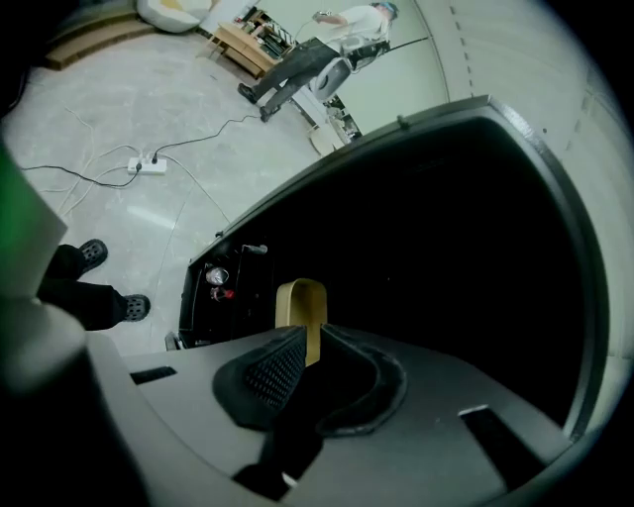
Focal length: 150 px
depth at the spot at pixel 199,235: 28.7 inches
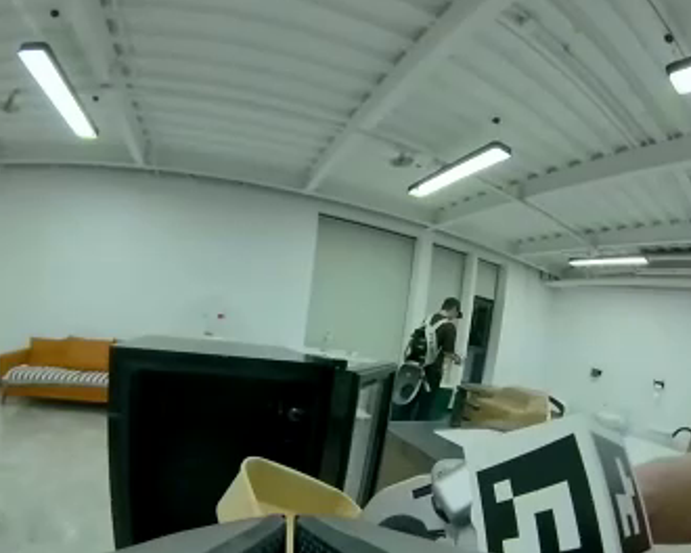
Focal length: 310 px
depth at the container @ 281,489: 8.5 inches
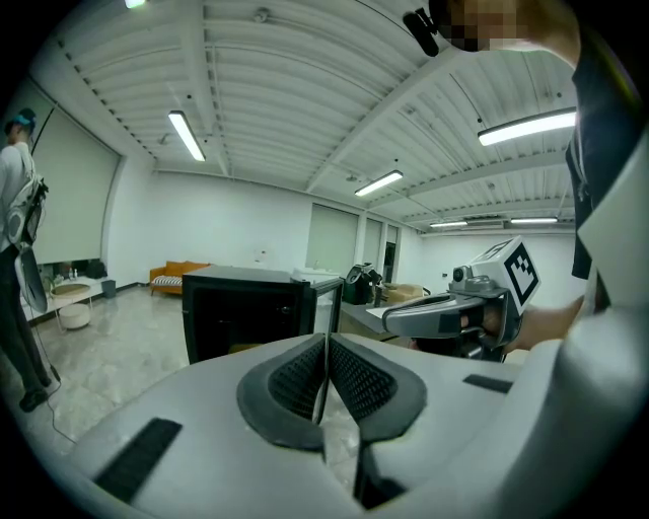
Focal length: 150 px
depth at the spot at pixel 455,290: 6.3 inches
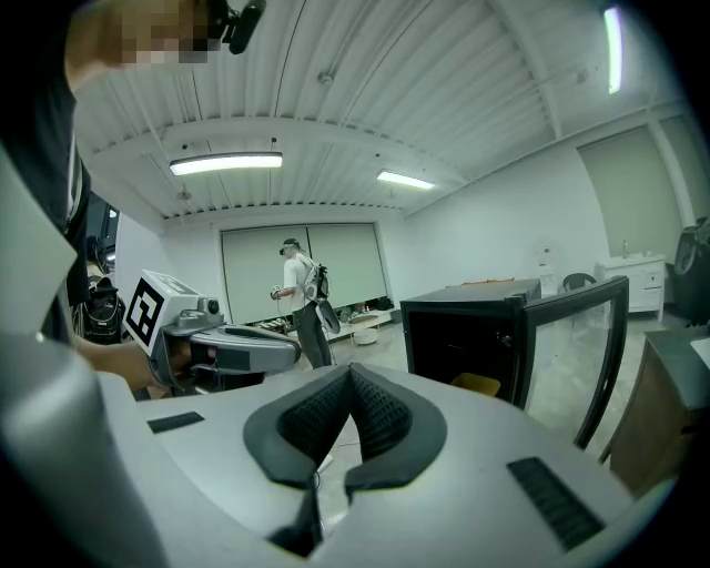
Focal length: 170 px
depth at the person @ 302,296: 68.5 inches
